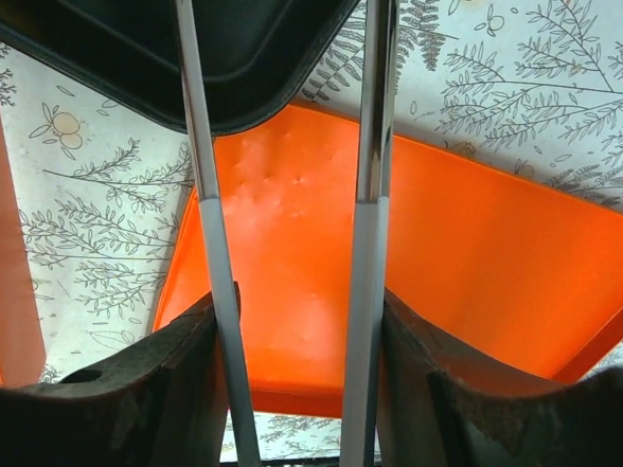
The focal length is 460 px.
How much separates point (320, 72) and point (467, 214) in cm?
12.0

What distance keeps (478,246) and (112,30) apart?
0.220 metres

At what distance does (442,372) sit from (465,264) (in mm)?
219

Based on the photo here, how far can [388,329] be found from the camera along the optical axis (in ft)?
0.343

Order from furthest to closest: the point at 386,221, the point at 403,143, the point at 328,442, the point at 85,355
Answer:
1. the point at 328,442
2. the point at 85,355
3. the point at 403,143
4. the point at 386,221

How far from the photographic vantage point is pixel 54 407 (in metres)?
0.044

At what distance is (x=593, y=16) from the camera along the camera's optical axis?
0.677 ft

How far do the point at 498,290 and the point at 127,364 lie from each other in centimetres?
27.0

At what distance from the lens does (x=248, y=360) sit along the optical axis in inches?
11.57

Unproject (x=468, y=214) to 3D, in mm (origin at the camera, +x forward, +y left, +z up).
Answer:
(259, -88, 11)

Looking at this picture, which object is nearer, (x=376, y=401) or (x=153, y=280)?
(x=376, y=401)

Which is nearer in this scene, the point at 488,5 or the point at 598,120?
the point at 488,5

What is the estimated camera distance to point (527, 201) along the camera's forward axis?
26.2 centimetres

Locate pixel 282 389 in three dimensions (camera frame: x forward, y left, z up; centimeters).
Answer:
(31.9, 2.0, -10.9)

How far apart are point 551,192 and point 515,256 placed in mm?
46

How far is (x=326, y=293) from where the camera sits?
10.73 inches

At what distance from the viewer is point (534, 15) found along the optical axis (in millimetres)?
201

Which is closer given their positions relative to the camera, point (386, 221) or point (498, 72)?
point (386, 221)

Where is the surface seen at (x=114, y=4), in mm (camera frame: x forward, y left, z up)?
(166, 72, 84)

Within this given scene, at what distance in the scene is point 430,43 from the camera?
0.654ft

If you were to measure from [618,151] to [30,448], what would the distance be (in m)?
0.297

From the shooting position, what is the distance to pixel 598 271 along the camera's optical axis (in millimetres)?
310

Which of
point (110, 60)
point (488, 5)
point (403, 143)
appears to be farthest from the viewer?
point (403, 143)
